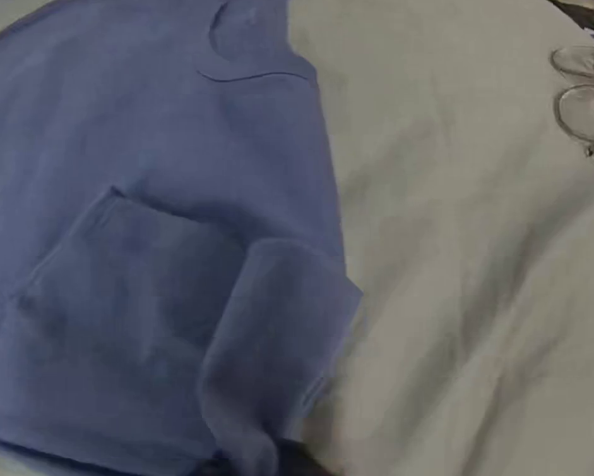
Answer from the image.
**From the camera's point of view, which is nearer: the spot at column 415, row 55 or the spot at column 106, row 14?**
the spot at column 415, row 55

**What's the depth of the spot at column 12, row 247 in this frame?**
roughly 14.6 cm

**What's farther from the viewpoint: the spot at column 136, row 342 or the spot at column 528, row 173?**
the spot at column 528, row 173

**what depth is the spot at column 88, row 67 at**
roughly 21.1 cm

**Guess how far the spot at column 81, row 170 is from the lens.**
roughly 16.6 cm

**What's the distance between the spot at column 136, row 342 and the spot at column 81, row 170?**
roughly 10.2 cm

